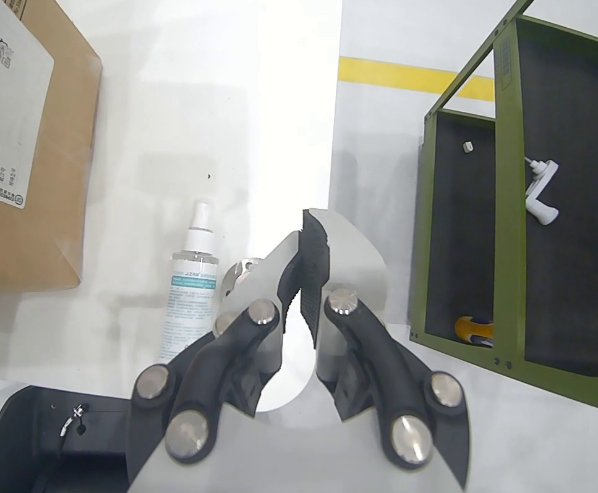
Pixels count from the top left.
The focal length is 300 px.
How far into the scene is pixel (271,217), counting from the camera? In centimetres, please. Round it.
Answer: Roughly 28 cm
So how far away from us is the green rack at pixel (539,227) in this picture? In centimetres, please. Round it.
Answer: Roughly 48 cm
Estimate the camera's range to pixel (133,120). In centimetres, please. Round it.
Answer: Roughly 29 cm
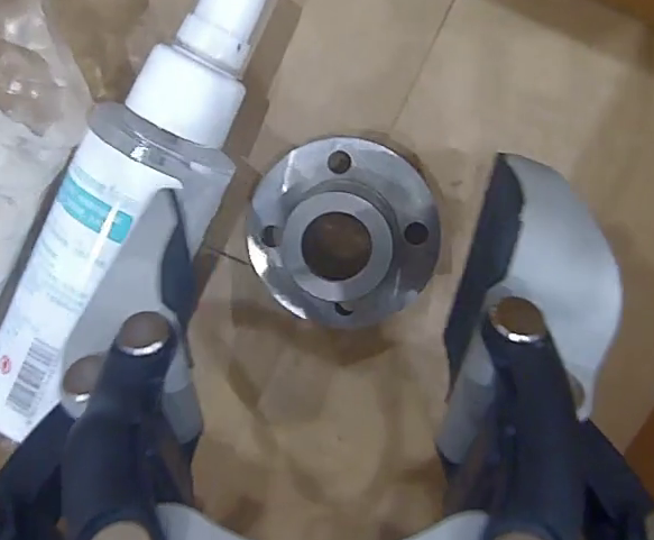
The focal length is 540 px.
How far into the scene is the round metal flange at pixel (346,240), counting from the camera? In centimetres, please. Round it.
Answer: Roughly 15 cm
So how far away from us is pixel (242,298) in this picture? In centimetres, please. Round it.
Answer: Roughly 17 cm
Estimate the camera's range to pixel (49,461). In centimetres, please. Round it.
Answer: Roughly 8 cm
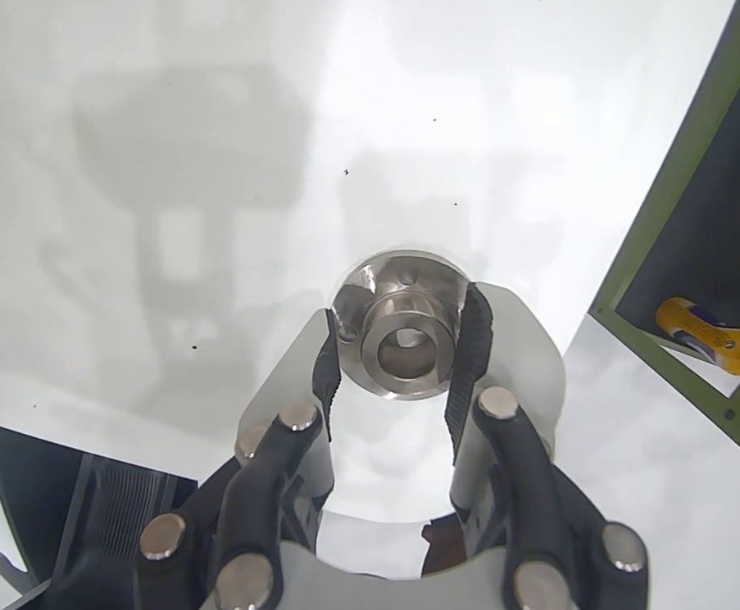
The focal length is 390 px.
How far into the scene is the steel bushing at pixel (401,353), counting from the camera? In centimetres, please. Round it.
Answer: Roughly 12 cm
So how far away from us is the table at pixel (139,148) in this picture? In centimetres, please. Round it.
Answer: Roughly 13 cm
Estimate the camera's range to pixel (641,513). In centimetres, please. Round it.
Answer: Roughly 91 cm
